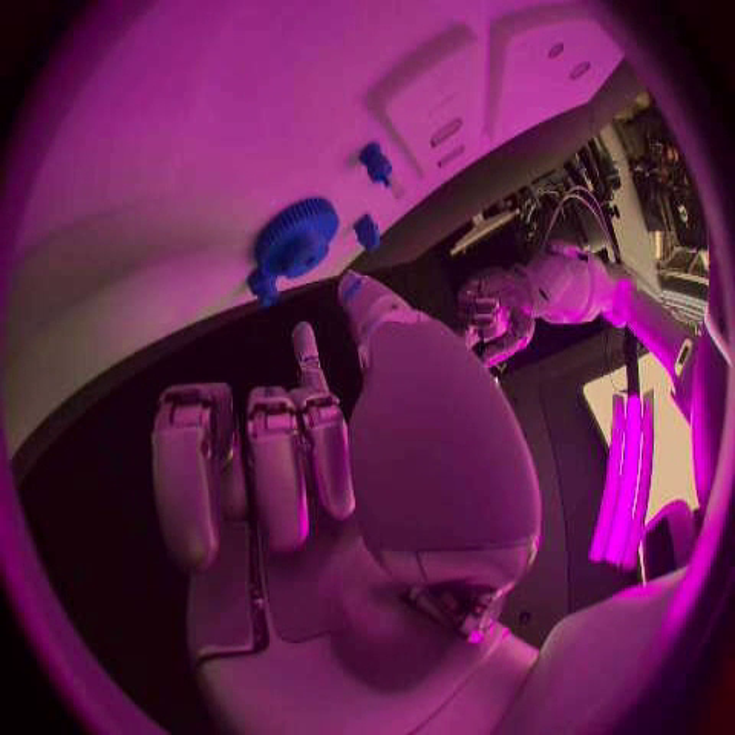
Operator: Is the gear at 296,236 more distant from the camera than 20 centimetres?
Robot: No
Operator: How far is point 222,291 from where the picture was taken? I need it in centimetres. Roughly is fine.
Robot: 13 centimetres
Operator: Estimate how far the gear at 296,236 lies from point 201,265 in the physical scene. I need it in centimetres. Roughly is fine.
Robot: 6 centimetres
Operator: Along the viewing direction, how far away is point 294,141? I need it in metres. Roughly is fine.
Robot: 0.06 metres
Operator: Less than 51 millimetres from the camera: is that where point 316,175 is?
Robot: No
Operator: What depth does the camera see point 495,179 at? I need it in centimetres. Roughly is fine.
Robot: 24 centimetres
